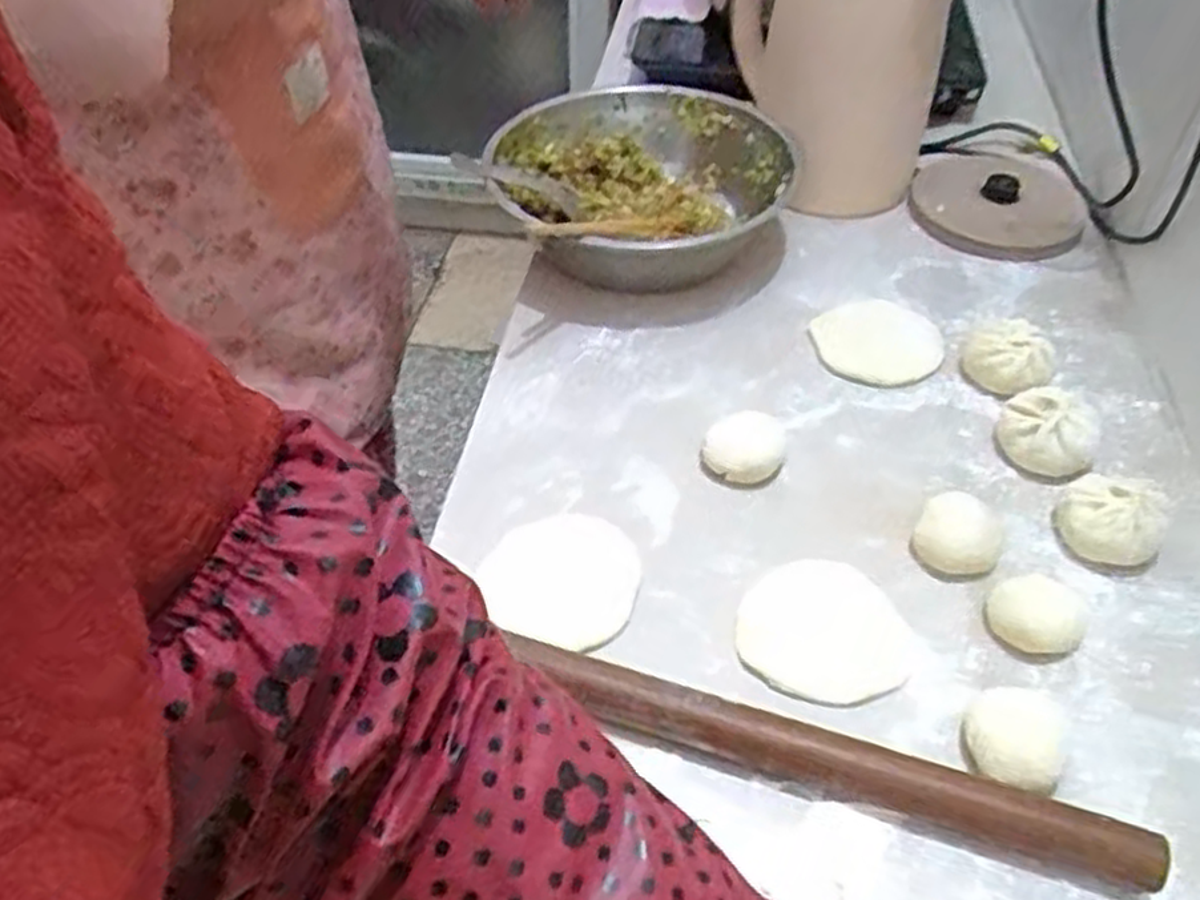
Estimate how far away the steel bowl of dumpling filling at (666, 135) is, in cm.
84.5
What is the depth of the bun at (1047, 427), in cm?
65.9
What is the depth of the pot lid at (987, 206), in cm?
88.9
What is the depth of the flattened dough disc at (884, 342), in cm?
76.2
